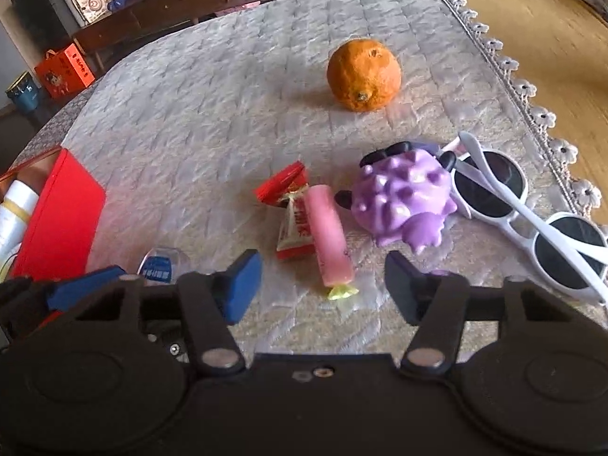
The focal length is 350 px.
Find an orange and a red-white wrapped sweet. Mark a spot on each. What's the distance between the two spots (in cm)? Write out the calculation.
Orange: pixel (363, 75), depth: about 22.6 cm
Red-white wrapped sweet: pixel (292, 217), depth: about 19.0 cm
Gap across the image: about 10.0 cm
Depth gap = 22.6 - 19.0 = 3.6 cm
Total distance = sqrt(gap across the image^2 + depth gap^2) = sqrt(10.0^2 + 3.6^2) = 10.6 cm
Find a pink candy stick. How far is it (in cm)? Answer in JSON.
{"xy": [330, 239], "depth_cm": 17.2}
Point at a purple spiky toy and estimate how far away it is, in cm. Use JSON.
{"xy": [400, 203], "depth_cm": 15.4}
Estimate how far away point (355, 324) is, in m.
0.161
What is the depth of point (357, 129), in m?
0.250
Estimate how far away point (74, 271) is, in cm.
21.2
